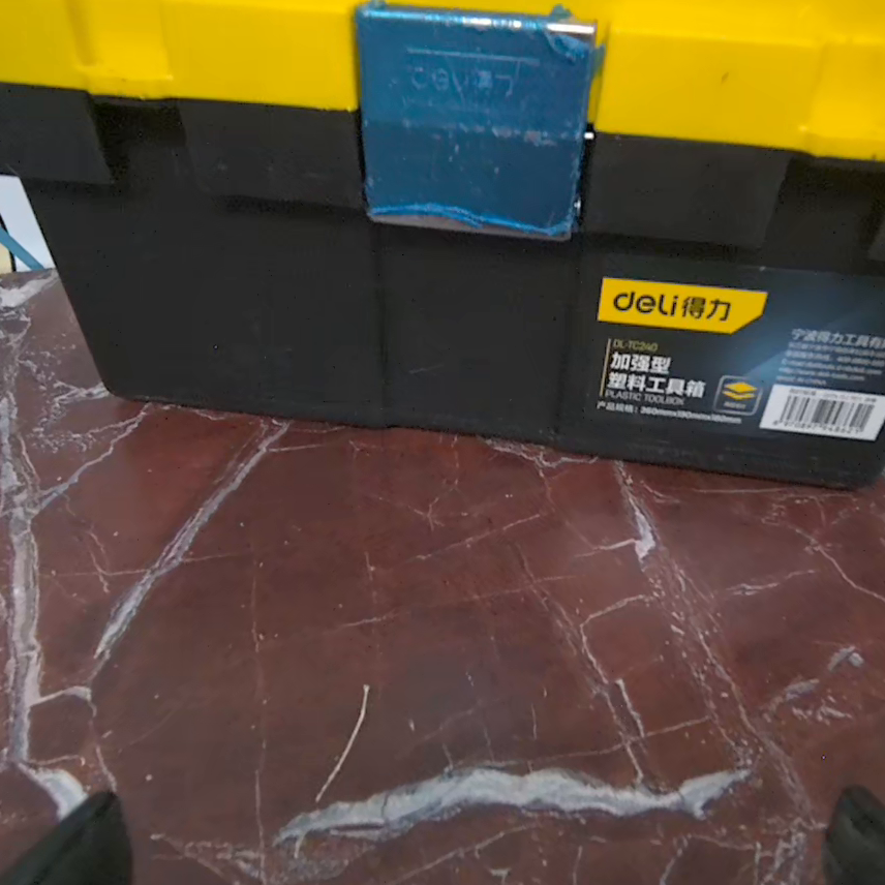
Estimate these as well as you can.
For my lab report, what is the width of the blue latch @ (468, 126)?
2.6 inches
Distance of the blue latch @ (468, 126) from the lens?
7.9 inches
